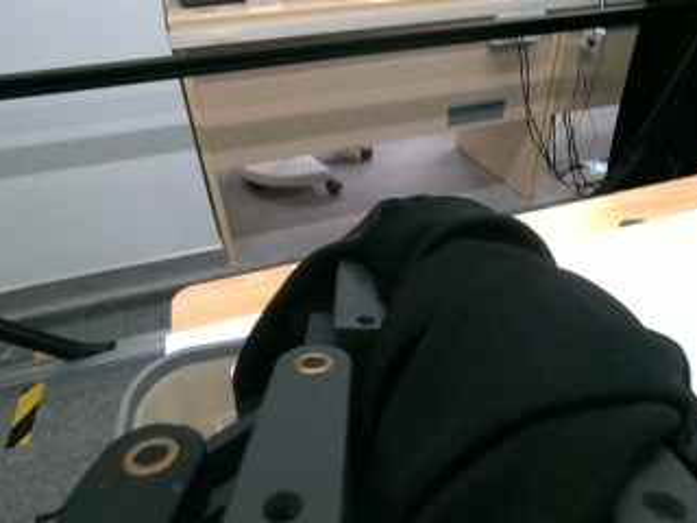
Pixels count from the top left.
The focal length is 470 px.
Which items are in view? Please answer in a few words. Gripper, black fabric, table, bin, desk, cables, chair base
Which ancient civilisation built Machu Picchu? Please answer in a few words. The Inca civilisation
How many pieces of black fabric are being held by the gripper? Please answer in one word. One
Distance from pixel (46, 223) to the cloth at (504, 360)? 1.54 m
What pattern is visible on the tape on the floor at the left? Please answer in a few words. Black and yellow diagonal stripes
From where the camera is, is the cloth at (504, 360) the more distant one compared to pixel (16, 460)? no
